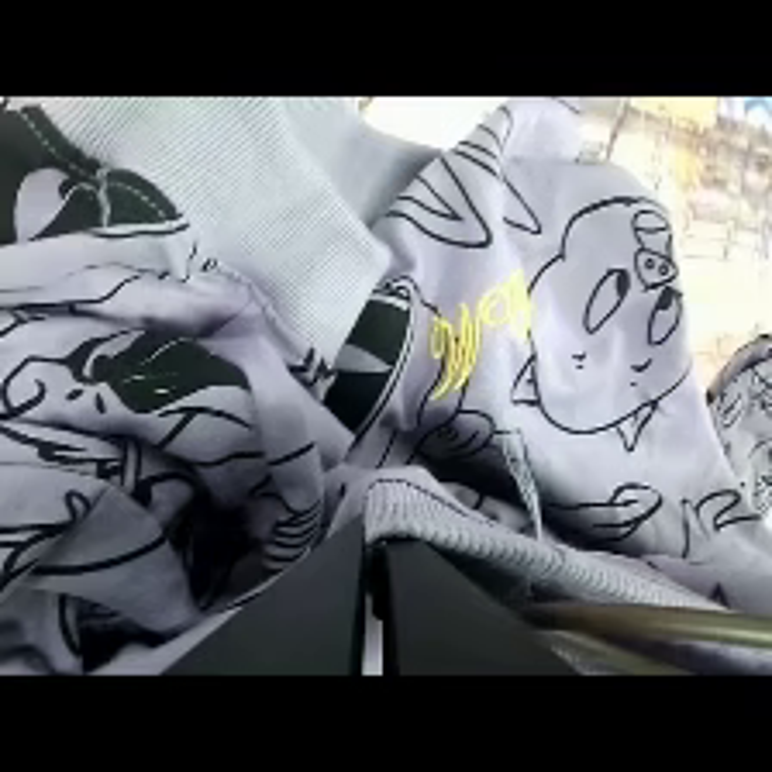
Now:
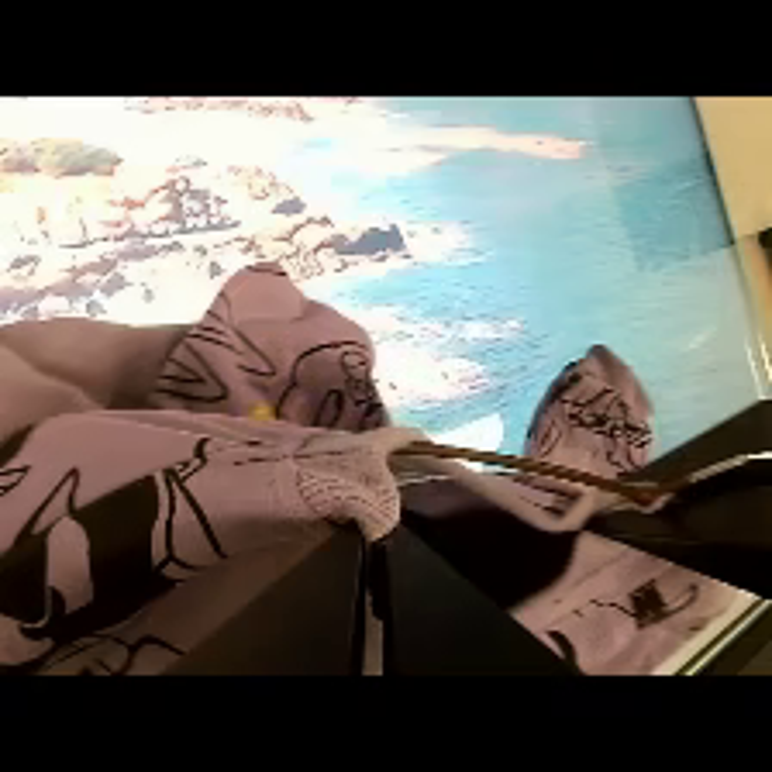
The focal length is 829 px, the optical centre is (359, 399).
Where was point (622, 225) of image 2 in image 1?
out of view
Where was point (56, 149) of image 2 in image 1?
out of view
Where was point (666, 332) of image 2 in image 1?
out of view
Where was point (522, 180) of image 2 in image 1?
out of view
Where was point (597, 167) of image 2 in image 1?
out of view
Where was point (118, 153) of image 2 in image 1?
out of view
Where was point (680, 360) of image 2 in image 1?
out of view
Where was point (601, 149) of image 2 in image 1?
out of view
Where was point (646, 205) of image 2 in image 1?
out of view
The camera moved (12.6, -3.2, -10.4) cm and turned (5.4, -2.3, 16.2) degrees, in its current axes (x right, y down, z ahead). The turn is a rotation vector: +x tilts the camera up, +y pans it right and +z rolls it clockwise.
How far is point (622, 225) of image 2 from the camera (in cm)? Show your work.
In image 1: out of view, so can't triangulate
Depth by eye ~ 79.7 cm
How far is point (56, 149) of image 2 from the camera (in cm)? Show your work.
In image 1: out of view, so can't triangulate
Depth by eye ~ 45.2 cm
